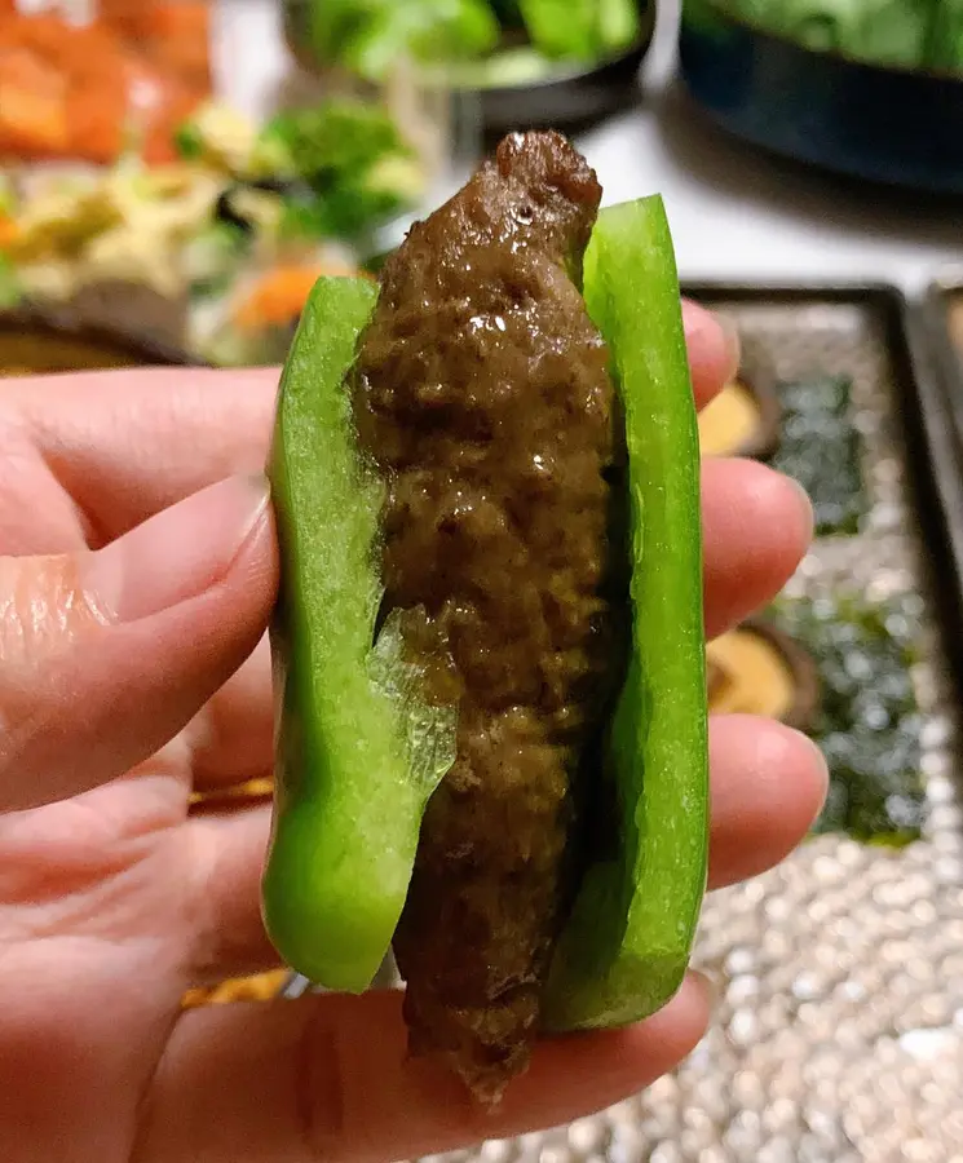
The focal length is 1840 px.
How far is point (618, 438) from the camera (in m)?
0.17
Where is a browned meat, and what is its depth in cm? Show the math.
Location: (497, 573)
Opposite edges: (490, 1096), (509, 140)
Span in the image = √((509 - 490)² + (1096 - 140)²) = 956 px
Real span ≈ 8.5 cm
Depth = focal length × real span / span in the image = 1840 × 8.5 / 956 = 16.4 cm
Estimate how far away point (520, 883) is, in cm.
16.4
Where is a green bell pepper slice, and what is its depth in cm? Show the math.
Location: (666, 655)
Opposite edges: (640, 1017), (653, 197)
Span in the image = √((653 - 640)² + (1017 - 197)²) = 820 px
Real span ≈ 7.3 cm
Depth = focal length × real span / span in the image = 1840 × 7.3 / 820 = 16.4 cm
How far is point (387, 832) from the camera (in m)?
0.15
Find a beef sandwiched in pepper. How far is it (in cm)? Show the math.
Location: (497, 624)
Opposite edges: (484, 1096), (509, 140)
Span in the image = √((509 - 484)² + (1096 - 140)²) = 956 px
Real span ≈ 8.5 cm
Depth = focal length × real span / span in the image = 1840 × 8.5 / 956 = 16.4 cm
